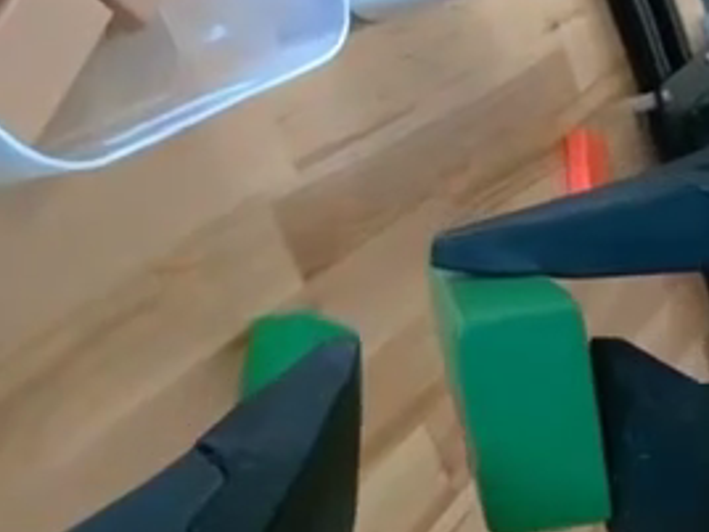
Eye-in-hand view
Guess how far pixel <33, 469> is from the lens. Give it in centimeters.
28.2 cm.
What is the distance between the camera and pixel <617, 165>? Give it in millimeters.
598 mm.
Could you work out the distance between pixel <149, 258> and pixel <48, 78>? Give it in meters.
0.074 m.
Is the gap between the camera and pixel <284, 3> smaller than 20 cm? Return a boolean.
False
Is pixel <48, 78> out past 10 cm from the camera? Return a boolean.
True
